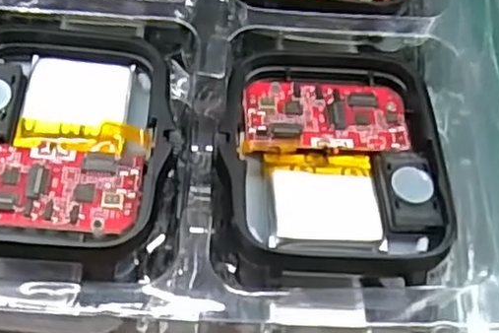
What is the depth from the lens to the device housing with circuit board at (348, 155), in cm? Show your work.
Edges: (212, 177), (447, 177)
True size across the view ≈ 4.1 cm
Size in pixels = 447 - 212 = 235 px
Focal length ≈ 670 px
Distance = focal length · true size / size in pixels = 670 · 4.1 / 235 = 11.7 cm
